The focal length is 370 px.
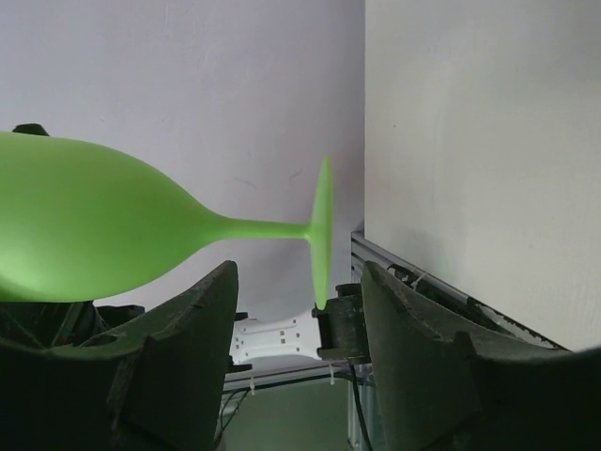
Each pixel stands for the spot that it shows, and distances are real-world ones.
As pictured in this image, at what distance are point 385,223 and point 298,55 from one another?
34.3 centimetres

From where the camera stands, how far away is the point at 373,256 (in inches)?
25.47

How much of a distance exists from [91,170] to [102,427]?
0.124 m

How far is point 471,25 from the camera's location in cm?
36.8

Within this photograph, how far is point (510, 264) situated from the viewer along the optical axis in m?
0.338

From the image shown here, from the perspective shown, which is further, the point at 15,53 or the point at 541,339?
the point at 15,53

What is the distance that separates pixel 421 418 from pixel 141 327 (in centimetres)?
6.5

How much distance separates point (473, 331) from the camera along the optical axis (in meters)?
0.080

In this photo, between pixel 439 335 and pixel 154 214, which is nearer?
pixel 439 335

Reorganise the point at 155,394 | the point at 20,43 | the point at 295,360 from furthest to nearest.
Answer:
the point at 295,360 → the point at 20,43 → the point at 155,394

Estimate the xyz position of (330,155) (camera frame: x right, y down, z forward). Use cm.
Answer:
(5.1, -13.5, 71.2)

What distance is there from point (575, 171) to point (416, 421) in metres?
0.273

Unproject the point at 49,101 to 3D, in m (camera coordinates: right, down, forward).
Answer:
(-0.415, -0.203, 0.593)

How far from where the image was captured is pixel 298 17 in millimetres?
652

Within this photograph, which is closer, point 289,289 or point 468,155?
point 468,155

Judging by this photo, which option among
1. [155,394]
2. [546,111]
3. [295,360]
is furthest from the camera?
[295,360]

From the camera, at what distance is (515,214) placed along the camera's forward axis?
0.329 metres

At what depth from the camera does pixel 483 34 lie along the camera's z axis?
354 mm

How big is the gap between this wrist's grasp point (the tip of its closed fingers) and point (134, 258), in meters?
0.072

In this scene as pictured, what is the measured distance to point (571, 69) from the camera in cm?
26.8

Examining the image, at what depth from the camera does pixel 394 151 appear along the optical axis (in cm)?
54.8

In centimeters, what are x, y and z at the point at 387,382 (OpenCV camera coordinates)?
(2.4, 4.5, 10.5)

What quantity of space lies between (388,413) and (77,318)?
184 mm

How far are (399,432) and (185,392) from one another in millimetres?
55

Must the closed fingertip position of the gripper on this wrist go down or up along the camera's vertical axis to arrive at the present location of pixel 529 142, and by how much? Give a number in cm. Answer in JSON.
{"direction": "up", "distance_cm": 8.7}

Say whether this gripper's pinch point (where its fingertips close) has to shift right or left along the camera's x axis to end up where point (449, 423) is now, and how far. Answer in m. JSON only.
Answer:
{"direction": "right", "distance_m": 0.028}

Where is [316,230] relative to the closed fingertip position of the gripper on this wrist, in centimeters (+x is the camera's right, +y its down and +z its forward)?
(0.8, -1.4, 2.6)
